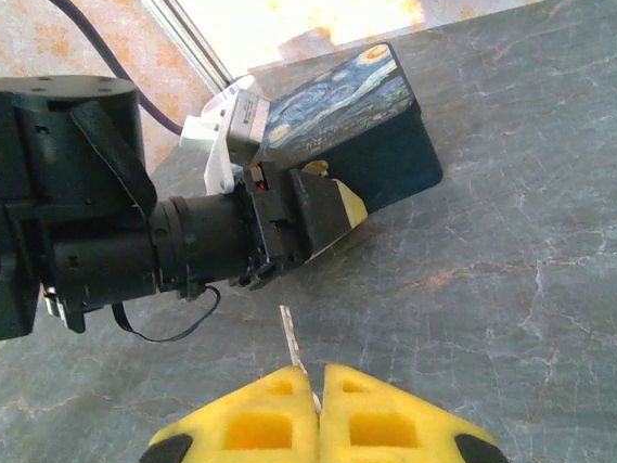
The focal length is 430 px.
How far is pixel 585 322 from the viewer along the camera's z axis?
21.4 centimetres

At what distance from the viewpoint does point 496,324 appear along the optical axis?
9.41 inches

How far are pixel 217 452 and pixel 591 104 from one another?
35.2cm

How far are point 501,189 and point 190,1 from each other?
673mm

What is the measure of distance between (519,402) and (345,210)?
6.11 inches

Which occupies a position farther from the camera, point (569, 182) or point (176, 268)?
point (569, 182)

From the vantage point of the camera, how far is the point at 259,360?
1.038ft

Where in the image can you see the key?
[292, 346]

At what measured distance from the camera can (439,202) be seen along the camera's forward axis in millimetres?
322

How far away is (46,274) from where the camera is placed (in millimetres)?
225

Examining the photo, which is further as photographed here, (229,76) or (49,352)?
(229,76)

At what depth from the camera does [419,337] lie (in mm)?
259

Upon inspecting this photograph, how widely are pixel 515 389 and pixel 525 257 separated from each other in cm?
8.2

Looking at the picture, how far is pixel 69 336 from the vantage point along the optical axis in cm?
49.1

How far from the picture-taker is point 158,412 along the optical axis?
0.338 m

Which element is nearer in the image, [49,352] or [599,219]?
[599,219]

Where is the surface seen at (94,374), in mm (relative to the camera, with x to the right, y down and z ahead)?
(-208, 139, 417)

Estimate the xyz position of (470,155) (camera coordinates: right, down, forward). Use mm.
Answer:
(130, -61, 336)
